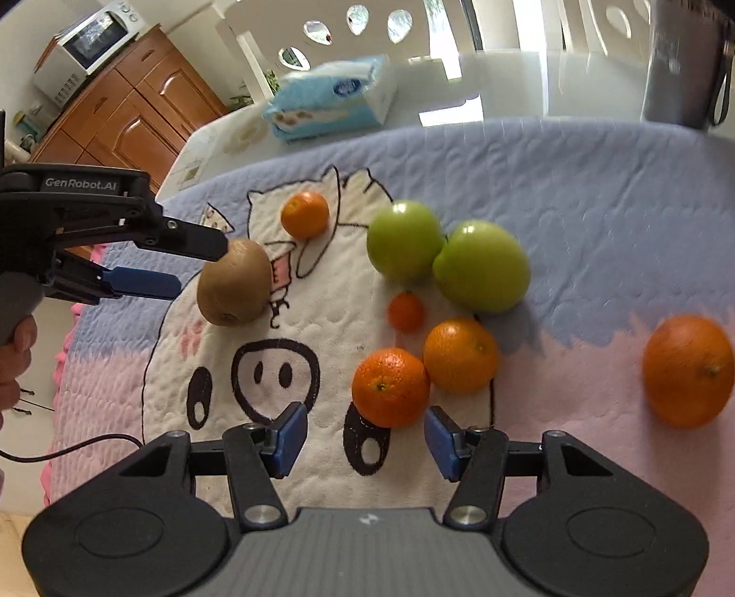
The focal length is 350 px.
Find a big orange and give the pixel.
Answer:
[689, 369]

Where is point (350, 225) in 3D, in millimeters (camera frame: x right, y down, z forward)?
(-12, -54, 255)

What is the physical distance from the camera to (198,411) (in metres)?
0.23

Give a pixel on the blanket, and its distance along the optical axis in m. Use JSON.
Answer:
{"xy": [600, 182], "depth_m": 0.198}

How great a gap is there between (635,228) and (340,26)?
1.607ft

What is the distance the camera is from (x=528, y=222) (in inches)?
8.18

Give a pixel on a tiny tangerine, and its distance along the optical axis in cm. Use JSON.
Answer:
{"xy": [405, 311], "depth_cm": 19.7}

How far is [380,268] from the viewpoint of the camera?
206 millimetres

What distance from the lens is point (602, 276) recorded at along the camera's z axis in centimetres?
17.6

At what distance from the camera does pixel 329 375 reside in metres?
0.21

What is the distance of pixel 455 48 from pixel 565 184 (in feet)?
1.18

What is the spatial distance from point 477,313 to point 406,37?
0.46 meters

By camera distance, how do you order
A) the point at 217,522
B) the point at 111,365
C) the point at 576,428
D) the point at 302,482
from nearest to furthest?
the point at 217,522 → the point at 576,428 → the point at 302,482 → the point at 111,365

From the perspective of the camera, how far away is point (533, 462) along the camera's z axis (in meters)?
0.08

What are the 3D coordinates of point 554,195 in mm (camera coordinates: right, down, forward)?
(126, -72, 208)

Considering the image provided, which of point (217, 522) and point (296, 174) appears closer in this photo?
point (217, 522)

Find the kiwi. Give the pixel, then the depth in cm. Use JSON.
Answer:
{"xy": [234, 287], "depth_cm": 22.3}

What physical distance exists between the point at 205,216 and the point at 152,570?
34.6 centimetres

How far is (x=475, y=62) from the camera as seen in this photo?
0.35 metres

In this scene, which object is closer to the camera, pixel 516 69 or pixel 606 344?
pixel 606 344

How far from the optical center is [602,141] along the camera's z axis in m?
0.20
